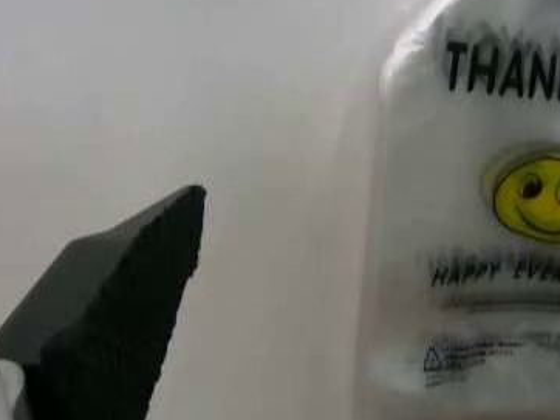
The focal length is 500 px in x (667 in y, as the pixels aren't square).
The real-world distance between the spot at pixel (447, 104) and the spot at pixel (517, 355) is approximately 20.4 cm.
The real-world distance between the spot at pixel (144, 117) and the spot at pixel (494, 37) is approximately 30.0 cm.
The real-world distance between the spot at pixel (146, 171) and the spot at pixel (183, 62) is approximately 8.1 cm.
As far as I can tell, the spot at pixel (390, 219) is 40.2 cm from the camera.
